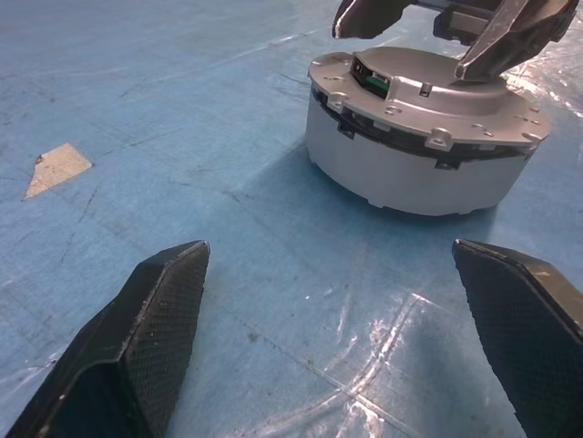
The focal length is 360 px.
State how much farther from the camera the spot at (463,195) is than the spot at (363,416). [mm]

roughly 36 mm

Range to the housing at (409,164)? [mm]

roughly 122 mm

What's the z-distance of the spot at (152,34) from the camera? [mm]

roughly 287 mm

When you look at this picture and think about how far things are from the camera, which would you say is nearer, the spot at (295,415) or the spot at (70,211)?

the spot at (295,415)

From the camera's viewpoint, is the spot at (408,252) closer in than the spot at (557,296)? Yes or no?

no

What's the 3D distance the housing at (409,164) to the spot at (463,195)? [mm]

roughly 25 mm

Compute the norm of the vector from the spot at (408,252) to the spot at (152,34). [mm]

roughly 271 mm

